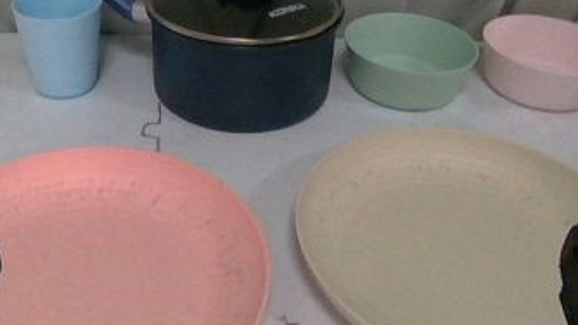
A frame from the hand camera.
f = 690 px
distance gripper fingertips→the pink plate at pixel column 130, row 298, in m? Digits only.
0.334

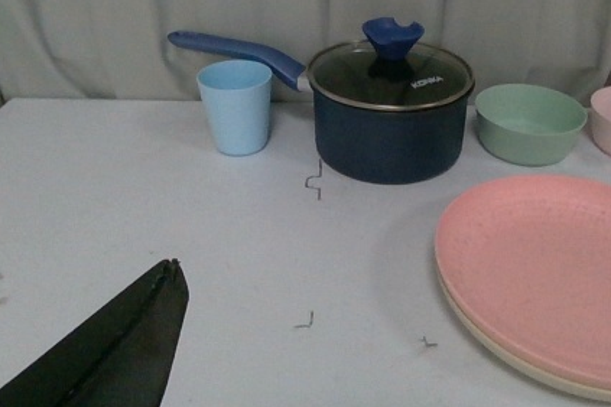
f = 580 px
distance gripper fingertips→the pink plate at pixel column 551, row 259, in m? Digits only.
0.403

